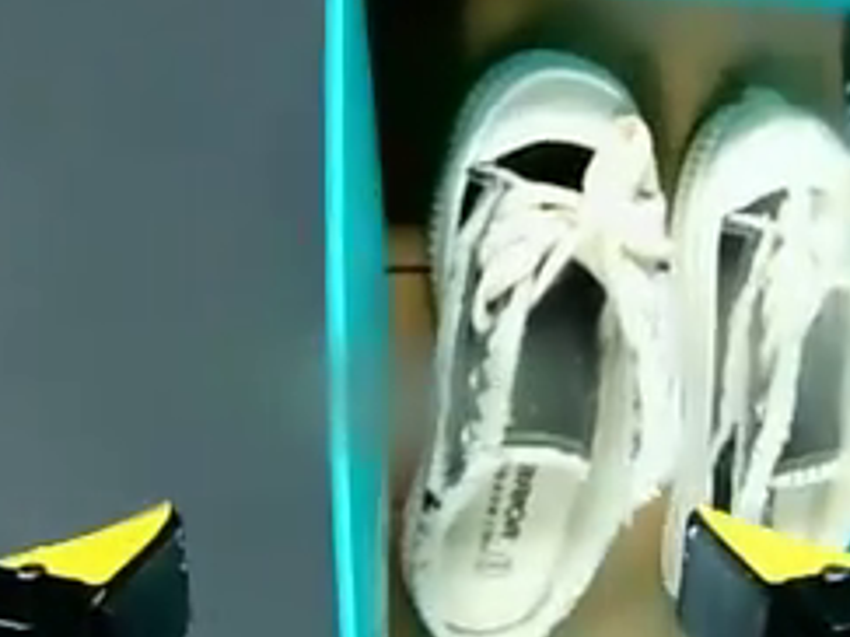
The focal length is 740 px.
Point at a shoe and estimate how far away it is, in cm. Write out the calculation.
Position in the image: (550, 246)
Edge pixels: (438, 353), (668, 373)
Apparent size = √((668 − 438)² + (373 − 353)²) = 231 px
Real size ≈ 8.3 cm
Depth = focal length × real size / apparent size = 740 × 8.3 / 231 = 26.6 cm
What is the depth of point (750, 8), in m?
0.345
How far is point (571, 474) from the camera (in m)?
0.308
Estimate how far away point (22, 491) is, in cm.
32.0
